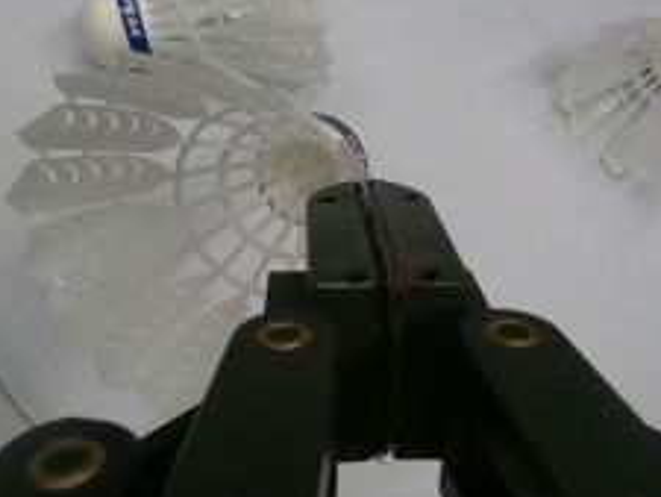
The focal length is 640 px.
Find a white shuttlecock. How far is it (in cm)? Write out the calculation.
Pixel: (647, 89)
Edge pixels: (647, 19), (647, 174)
Apparent size = 174 − 19 = 155 px
Actual size ≈ 6.2 cm
Depth = focal length × actual size / apparent size = 640 × 6.2 / 155 = 25.6 cm
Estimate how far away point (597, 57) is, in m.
0.268
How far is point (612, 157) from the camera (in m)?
0.271
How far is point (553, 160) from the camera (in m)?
0.263
